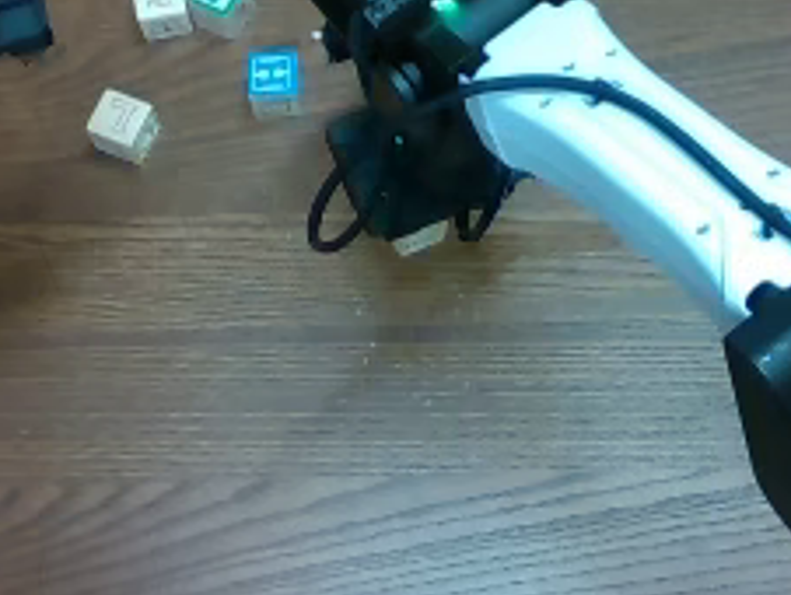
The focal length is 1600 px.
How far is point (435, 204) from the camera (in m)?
0.833
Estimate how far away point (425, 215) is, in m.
0.831
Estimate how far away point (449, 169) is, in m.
0.789
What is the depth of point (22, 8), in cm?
67.0
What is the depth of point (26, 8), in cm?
67.0
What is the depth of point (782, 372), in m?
0.522
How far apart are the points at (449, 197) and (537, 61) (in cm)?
20.9
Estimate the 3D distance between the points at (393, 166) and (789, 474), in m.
0.322
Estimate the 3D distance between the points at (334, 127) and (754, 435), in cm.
34.2
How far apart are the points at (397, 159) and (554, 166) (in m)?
0.184
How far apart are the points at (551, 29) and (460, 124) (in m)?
0.063
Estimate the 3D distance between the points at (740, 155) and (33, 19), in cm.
30.1
